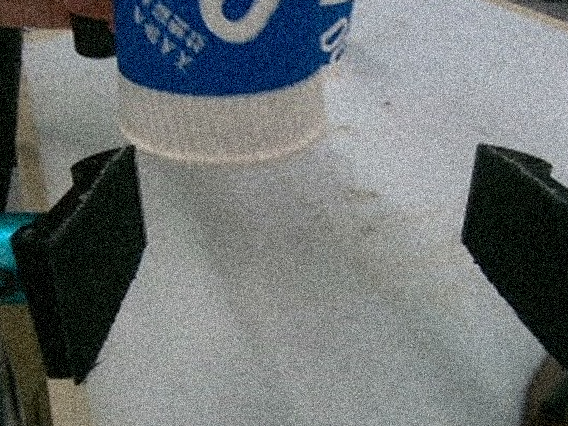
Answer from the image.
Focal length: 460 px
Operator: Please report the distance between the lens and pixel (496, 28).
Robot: The z-distance from the camera to pixel (496, 28) is 48.1 cm.
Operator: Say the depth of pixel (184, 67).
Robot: As far as I can tell, pixel (184, 67) is 13.3 cm from the camera.
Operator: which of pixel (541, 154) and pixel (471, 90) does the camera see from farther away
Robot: In terms of distance to the camera, between pixel (541, 154) and pixel (471, 90) the larger belongs to pixel (471, 90).
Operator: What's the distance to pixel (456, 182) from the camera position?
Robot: Pixel (456, 182) appears at a camera distance of 29.7 cm.
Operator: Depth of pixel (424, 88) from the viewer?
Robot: Looking through the camera, pixel (424, 88) is about 38.9 cm away.
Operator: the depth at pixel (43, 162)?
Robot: Along the camera's viewing axis, pixel (43, 162) is 32.3 cm out.
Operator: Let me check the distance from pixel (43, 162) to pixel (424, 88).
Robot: The 3D distance between pixel (43, 162) and pixel (424, 88) comes to 30.5 cm.
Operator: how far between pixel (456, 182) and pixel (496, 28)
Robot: Going straight from pixel (456, 182) to pixel (496, 28) covers 27.6 cm.
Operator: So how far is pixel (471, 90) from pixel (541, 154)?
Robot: The real-world distance between pixel (471, 90) and pixel (541, 154) is approximately 9.5 cm.
